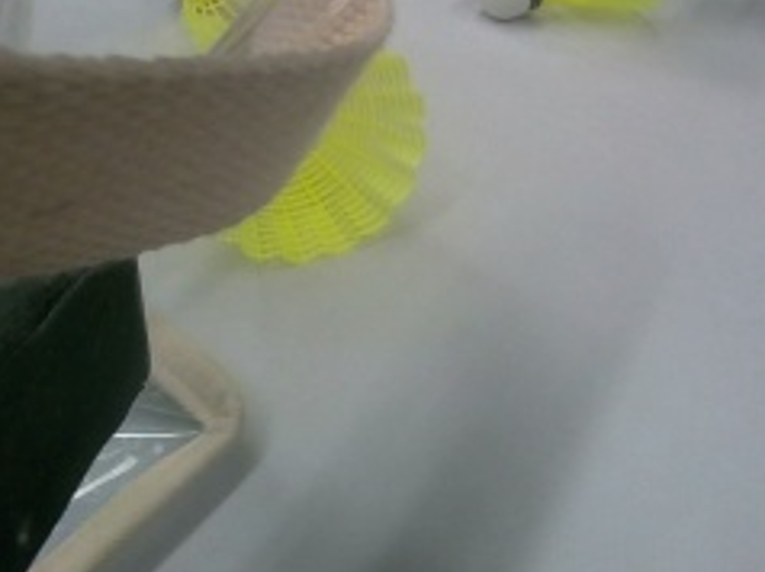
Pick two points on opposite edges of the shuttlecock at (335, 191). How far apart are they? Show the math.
Actual span ~ 5.9 cm
Opposite edges: (278, 258), (419, 96)
Span in pixels = sqrt((419 - 278)**2 + (258 - 96)**2) = 215 px
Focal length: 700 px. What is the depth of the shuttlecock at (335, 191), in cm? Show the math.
Distance from the camera = focal length * actual span / span in pixels = 700 * 5.9 / 215 = 19.2 cm
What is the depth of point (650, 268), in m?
0.203
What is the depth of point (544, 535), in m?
0.139
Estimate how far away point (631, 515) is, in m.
0.144
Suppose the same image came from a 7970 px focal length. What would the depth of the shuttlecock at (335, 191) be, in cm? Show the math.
Distance from the camera = focal length * actual span / span in pixels = 7970 * 5.9 / 215 = 218.7 cm
